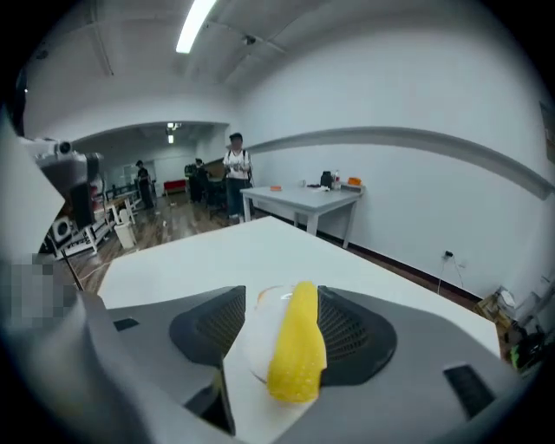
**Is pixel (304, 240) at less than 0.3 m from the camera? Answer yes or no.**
No

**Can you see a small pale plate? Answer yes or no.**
Yes

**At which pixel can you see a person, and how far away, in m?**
(235, 164), 1.8 m

